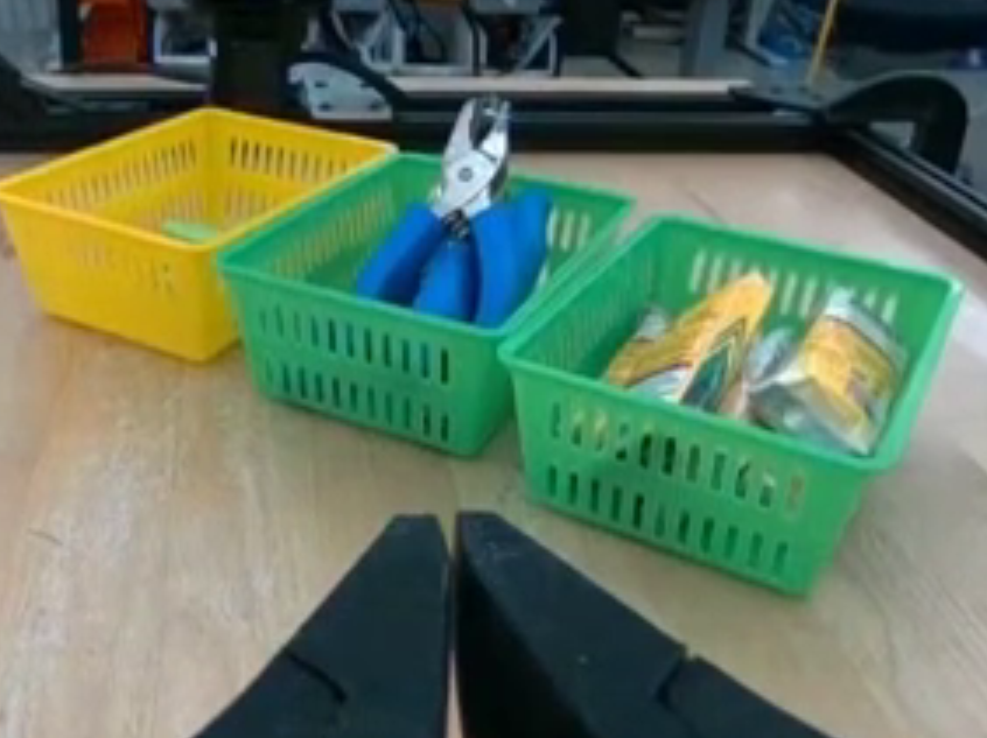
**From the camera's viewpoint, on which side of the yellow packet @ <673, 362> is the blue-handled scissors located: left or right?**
left

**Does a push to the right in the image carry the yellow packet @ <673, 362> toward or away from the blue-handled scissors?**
away from

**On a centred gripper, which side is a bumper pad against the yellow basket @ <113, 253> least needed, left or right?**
right

